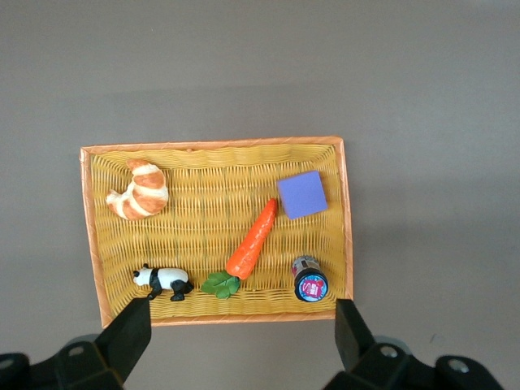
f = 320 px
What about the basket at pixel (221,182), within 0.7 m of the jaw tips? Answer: yep
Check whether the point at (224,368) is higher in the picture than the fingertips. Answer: nope
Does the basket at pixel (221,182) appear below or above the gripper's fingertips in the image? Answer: above
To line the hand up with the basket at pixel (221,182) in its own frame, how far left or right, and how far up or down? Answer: 0.060 m left and 0.057 m up
